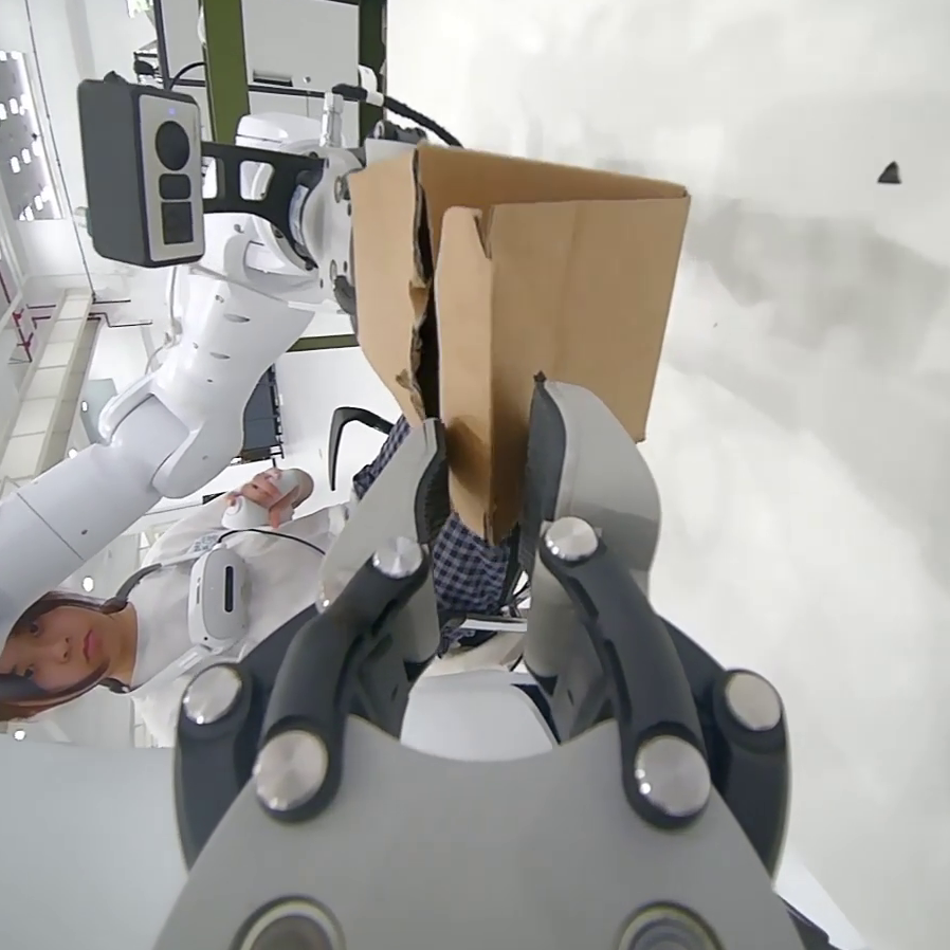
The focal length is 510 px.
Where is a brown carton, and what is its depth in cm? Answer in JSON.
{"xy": [492, 271], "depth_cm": 10.8}
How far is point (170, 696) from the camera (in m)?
0.682
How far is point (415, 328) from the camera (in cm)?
13.8
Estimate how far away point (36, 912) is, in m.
0.228
